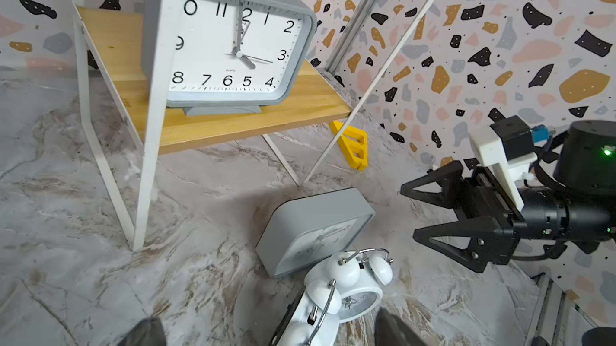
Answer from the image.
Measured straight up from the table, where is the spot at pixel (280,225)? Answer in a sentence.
Its height is 0.083 m.
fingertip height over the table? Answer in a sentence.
I'd estimate 0.241 m.
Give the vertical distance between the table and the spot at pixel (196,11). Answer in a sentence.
Its height is 0.246 m.
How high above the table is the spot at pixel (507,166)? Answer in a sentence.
It's 0.234 m up.
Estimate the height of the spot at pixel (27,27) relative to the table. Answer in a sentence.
It's 0.048 m up.
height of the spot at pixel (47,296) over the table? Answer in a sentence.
Its height is 0.000 m.
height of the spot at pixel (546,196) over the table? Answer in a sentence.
It's 0.221 m up.
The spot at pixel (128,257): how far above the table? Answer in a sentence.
It's 0.000 m up.
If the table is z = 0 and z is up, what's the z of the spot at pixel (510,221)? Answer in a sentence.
It's 0.198 m up.
